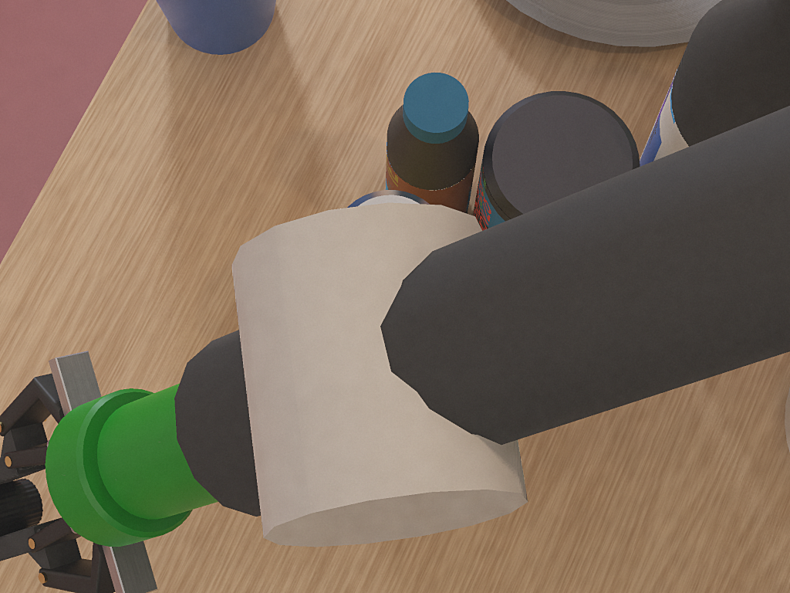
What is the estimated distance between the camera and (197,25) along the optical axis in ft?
2.83

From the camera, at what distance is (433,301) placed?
20.05 inches

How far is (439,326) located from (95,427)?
0.19m

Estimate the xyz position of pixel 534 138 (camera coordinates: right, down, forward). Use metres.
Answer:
(0.065, -0.074, 0.778)

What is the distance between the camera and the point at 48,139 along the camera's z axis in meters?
1.79

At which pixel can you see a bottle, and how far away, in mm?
(433,143), 764 mm

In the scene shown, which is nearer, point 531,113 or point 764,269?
point 764,269

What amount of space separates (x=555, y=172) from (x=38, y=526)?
0.28m

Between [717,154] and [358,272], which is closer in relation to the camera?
[717,154]

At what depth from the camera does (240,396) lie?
0.56 m

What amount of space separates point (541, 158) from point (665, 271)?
316mm

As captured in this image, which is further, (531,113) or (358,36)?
(358,36)

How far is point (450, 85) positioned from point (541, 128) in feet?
0.17

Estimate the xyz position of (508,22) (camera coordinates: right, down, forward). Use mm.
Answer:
(63, -152, 917)

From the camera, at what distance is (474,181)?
0.89 m

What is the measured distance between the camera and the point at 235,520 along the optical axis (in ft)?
2.74

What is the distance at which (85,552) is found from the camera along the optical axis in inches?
32.60

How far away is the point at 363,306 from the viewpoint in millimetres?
521
